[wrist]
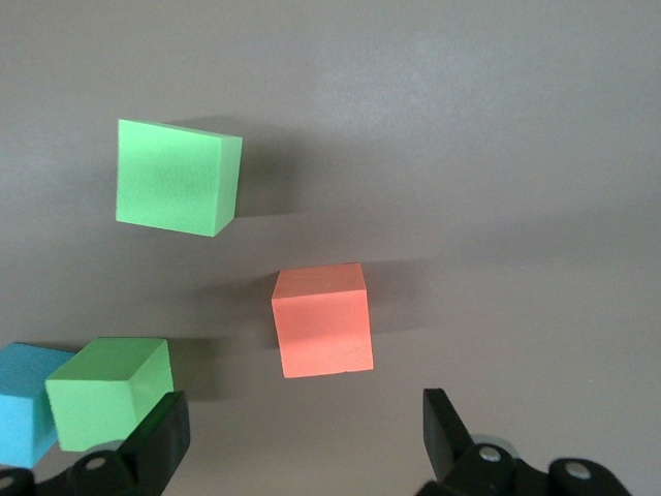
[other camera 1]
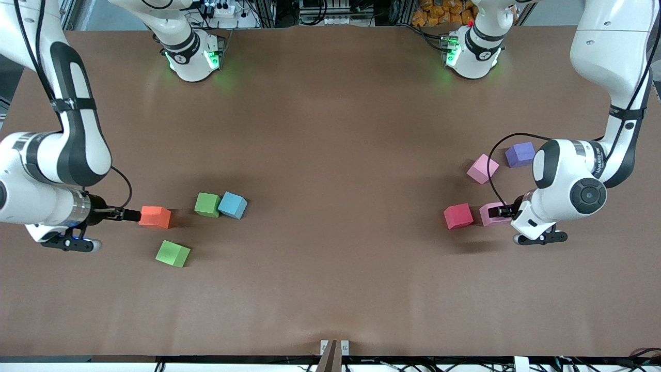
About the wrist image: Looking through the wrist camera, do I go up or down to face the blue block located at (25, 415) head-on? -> down
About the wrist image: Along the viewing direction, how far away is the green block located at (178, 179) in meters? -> 0.235
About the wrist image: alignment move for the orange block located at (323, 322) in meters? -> right 0.005, up 0.001
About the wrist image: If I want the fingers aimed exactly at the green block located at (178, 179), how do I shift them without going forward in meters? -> left 0.080, up 0.092
